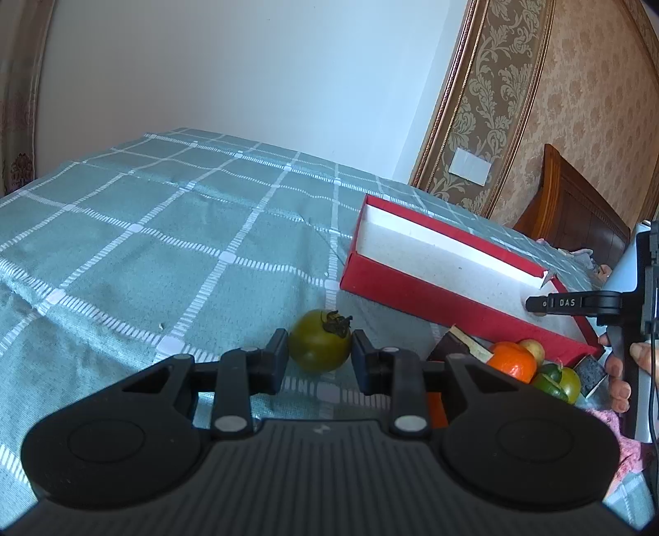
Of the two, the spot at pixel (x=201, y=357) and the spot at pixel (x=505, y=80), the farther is the spot at pixel (x=505, y=80).
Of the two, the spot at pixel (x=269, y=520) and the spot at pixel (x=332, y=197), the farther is the spot at pixel (x=332, y=197).
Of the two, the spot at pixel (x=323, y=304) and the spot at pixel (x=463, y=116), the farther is the spot at pixel (x=463, y=116).
